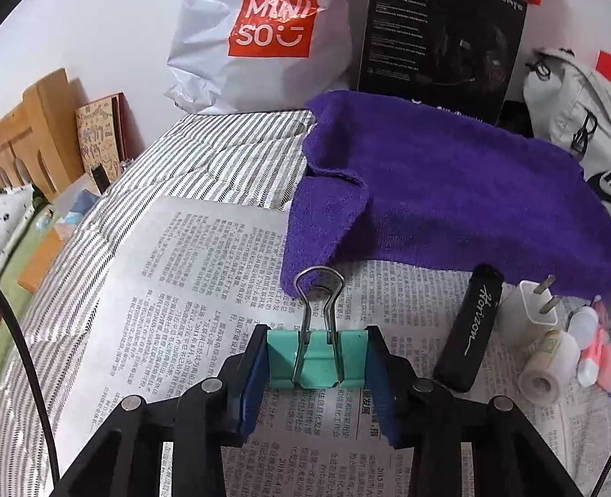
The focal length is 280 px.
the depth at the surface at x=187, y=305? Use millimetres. 133
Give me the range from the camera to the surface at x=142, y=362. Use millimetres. 110
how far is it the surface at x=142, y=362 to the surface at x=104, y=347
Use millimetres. 29
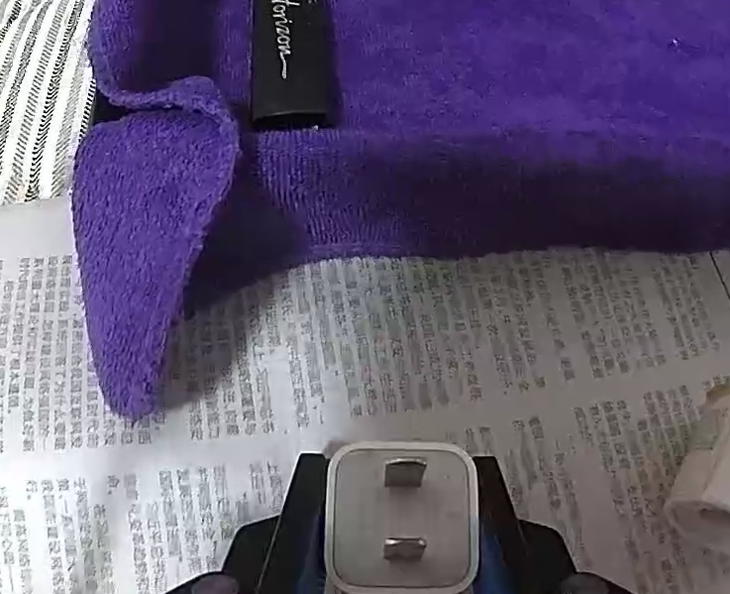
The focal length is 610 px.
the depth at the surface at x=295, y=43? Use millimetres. 167
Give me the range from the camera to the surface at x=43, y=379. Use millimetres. 130
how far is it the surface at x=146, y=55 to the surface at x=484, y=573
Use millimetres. 140
